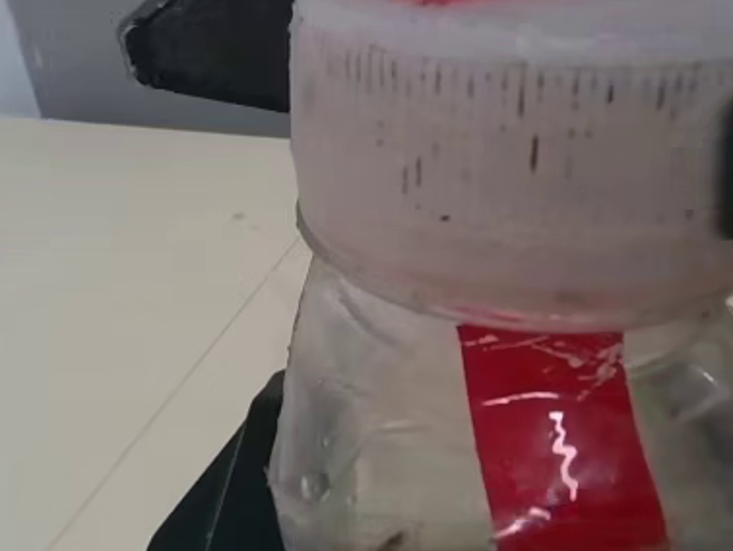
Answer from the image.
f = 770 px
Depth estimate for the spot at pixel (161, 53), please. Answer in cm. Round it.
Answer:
8 centimeters.
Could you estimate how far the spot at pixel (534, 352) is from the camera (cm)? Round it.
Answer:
6 centimeters.
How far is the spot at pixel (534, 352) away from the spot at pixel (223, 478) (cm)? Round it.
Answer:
3 centimeters.
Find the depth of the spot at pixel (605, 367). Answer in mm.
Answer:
59 millimeters.
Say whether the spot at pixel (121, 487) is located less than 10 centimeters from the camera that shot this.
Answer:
No.
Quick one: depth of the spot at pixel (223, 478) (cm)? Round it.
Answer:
7 centimeters.
